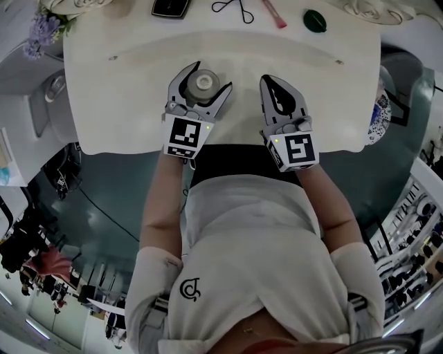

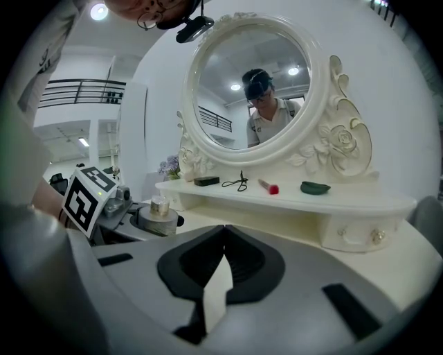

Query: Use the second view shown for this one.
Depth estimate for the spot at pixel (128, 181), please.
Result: Approximately 78.6 centimeters.
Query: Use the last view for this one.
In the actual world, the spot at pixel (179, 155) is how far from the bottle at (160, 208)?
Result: 36.7 centimeters or so.
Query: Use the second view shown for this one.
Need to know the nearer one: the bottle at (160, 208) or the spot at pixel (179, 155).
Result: I'd say the bottle at (160, 208).
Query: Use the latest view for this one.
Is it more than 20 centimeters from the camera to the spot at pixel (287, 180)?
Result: Yes
